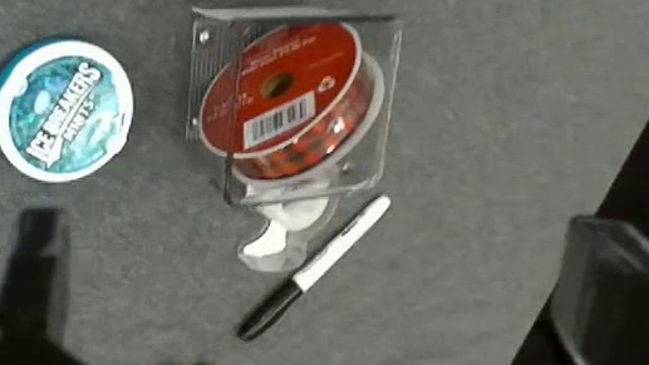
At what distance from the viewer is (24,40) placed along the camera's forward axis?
0.464 meters

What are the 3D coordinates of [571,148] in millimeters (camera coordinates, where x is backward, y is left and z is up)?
(-747, -183, 27)

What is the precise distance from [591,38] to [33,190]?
430mm

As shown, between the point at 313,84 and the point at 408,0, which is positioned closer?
the point at 313,84

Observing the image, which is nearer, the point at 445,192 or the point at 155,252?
the point at 155,252

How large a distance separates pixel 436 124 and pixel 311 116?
0.198 meters

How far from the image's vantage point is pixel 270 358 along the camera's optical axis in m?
0.641

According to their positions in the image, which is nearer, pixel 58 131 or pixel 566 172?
pixel 58 131

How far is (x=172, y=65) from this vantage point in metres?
0.521

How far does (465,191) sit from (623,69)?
0.545 ft

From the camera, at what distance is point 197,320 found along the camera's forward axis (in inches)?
23.42

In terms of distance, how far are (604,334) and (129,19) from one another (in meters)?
0.385

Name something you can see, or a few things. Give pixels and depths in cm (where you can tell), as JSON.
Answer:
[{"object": "blue mint tin", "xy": [63, 112], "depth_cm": 47.2}, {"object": "clear box", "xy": [389, 69]}, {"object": "red tape", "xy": [284, 83], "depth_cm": 50.1}]

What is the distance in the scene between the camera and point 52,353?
10.8cm

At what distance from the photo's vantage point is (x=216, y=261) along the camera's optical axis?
0.587 metres

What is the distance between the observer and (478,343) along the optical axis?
2.495 ft

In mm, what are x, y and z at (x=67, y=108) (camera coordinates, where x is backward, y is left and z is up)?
(-472, 135, 39)

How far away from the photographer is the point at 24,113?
1.507 ft
